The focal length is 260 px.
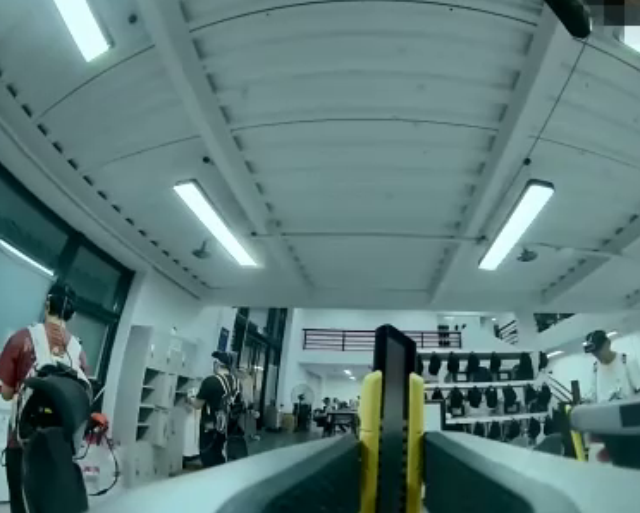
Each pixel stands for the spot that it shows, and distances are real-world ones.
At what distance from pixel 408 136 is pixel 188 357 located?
3.49m

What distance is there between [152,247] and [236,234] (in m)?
1.72

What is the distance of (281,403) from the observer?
16.250 feet

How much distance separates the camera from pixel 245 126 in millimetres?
1793

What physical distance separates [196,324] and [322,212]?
2917 mm

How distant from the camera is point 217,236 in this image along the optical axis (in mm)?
2319

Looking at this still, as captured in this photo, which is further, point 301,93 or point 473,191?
point 473,191

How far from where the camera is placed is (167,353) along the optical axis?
2878mm

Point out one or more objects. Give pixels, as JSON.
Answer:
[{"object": "yellow-and-black utility knife", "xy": [389, 510]}]

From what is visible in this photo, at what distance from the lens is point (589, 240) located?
192.3cm

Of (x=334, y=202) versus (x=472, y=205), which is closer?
(x=472, y=205)

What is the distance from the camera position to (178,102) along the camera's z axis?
1.66 m

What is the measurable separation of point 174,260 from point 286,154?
2587 mm

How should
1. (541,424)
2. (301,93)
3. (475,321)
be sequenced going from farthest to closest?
(475,321)
(541,424)
(301,93)

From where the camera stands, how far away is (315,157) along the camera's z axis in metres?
1.95

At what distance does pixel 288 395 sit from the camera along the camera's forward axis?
5004mm

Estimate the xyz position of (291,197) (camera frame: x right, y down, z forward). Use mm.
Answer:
(-255, -523, 2346)

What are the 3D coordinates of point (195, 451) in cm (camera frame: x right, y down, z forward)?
(-184.2, 251.8, 287.7)
